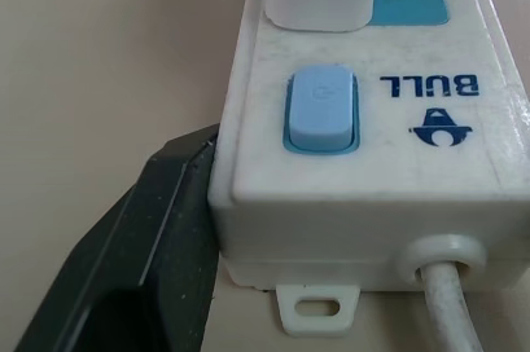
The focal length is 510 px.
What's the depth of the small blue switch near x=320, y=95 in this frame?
Depth: 9.0 centimeters.
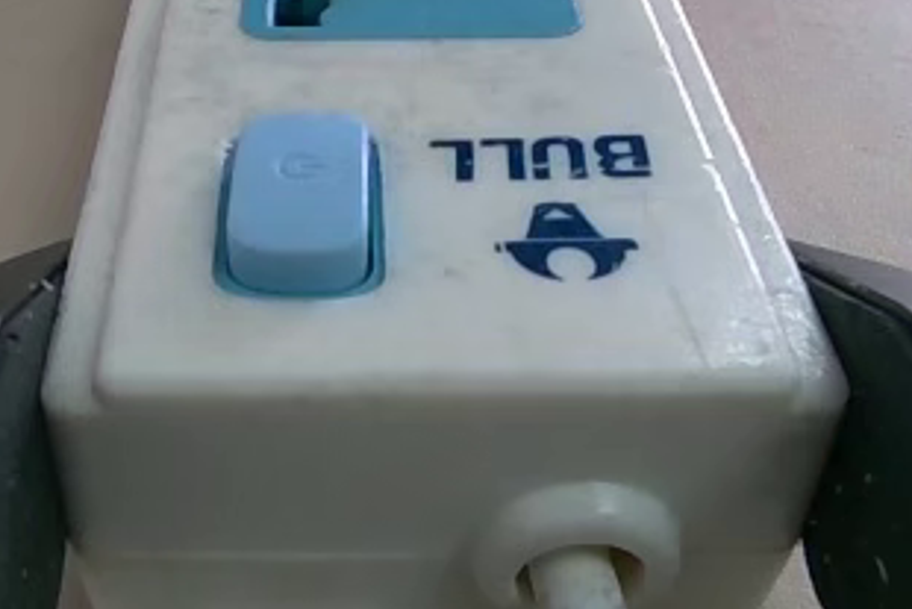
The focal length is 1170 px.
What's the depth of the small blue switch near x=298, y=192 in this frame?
Depth: 8.8 centimeters.
